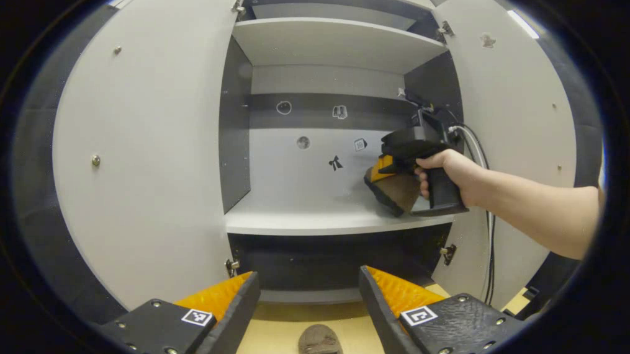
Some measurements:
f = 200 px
Q: Is the separation between the point at <221, 310> and the camera under 6.7 inches?
A. No
B. Yes
A: B.
Q: the depth at the point at <200, 265>?
A. 8.2 inches
B. 4.0 inches
A: A.
Q: Along the viewing direction, how far away is the point at <418, 304>?
A. 12.1 inches
B. 3.1 inches
C. 6.1 inches
A: B.
